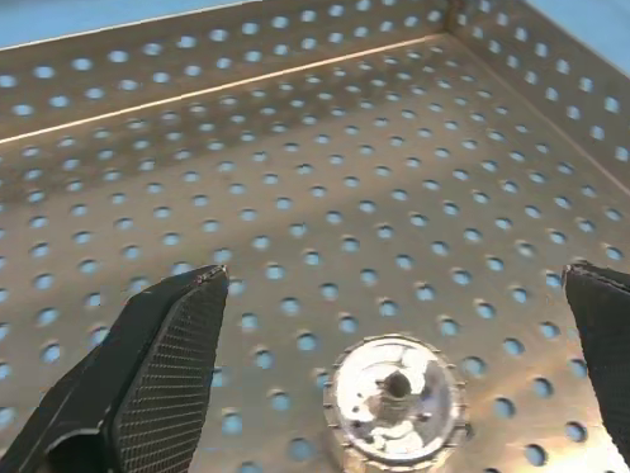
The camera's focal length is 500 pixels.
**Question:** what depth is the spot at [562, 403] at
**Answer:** 16.1 cm

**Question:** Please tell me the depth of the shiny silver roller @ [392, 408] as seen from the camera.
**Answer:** 14.5 cm

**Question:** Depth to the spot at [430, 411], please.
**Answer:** 14.5 cm

